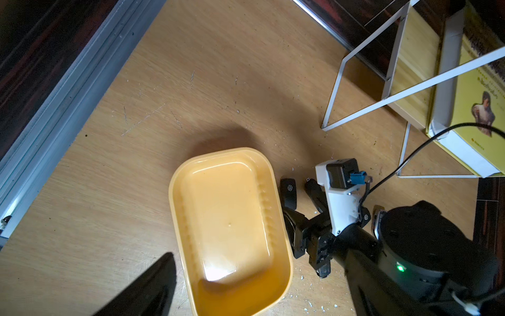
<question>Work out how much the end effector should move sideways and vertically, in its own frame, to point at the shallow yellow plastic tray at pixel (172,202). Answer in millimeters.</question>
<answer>Move 126 mm to the left and 82 mm down.</answer>
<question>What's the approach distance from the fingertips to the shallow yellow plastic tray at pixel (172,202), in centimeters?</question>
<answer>It's 14.2 cm.</answer>
